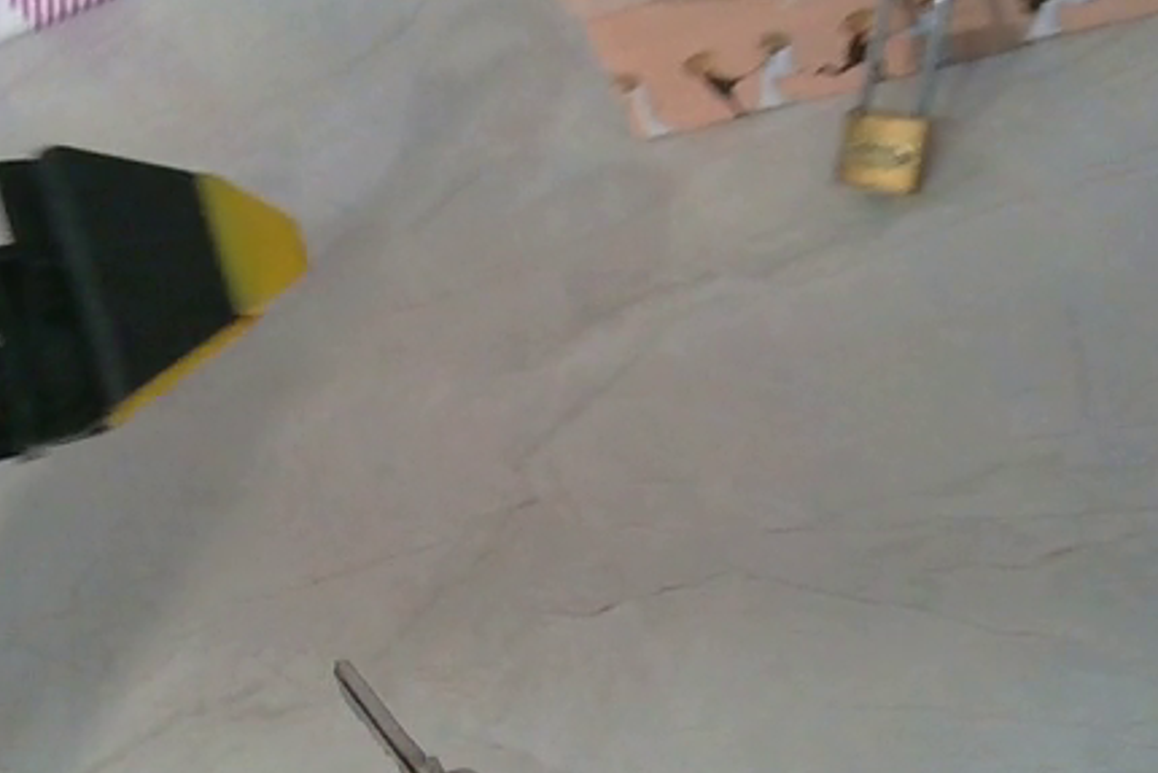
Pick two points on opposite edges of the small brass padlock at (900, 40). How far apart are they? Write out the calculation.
Real span ≈ 2.6 cm
Edge pixels: (870, 37), (942, 46)
Span in the image = sqrt((942 - 870)^2 + (46 - 37)^2) = 73 px
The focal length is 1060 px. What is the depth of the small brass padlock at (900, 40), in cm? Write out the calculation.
Distance from the camera = focal length * real span / span in the image = 1060 * 2.6 / 73 = 37.8 cm
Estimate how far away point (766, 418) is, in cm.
36.9
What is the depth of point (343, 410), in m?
0.463
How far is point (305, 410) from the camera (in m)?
0.474
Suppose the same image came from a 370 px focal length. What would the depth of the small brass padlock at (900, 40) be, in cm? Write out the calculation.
Distance from the camera = focal length * real span / span in the image = 370 * 2.6 / 73 = 13.2 cm
